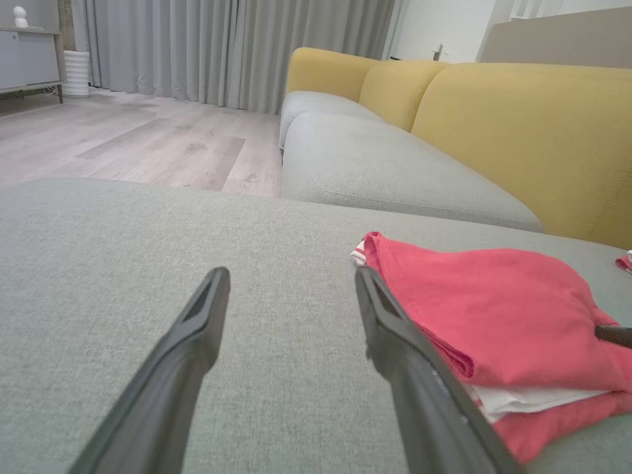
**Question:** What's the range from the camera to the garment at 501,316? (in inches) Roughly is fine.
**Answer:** 9 in.

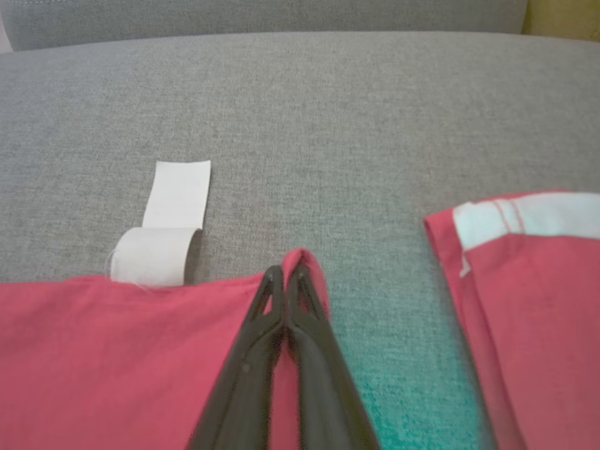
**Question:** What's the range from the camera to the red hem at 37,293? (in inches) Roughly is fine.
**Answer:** 4 in.

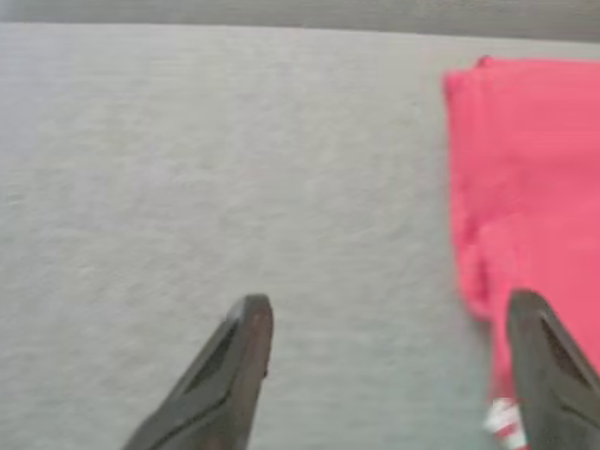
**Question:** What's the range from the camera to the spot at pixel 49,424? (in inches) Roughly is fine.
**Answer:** 7 in.

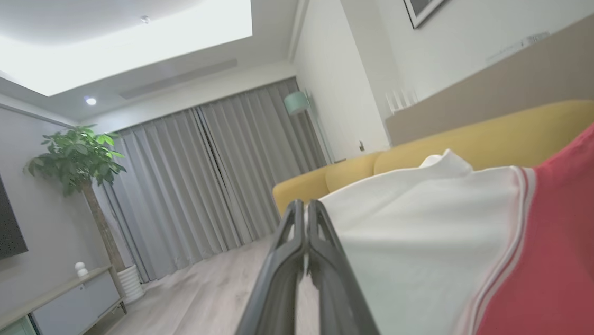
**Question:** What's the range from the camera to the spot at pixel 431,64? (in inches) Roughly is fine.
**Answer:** 65 in.

